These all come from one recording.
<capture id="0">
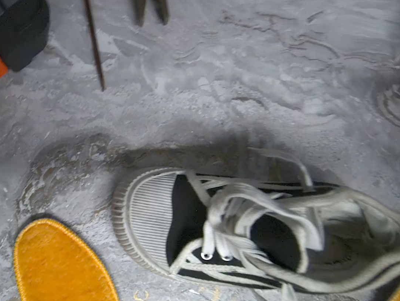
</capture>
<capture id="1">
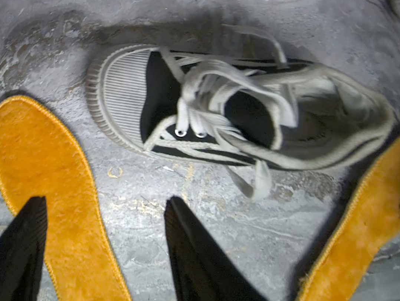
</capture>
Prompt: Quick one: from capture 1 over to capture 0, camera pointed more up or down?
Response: Up

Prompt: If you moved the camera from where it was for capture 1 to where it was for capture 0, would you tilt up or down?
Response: Up

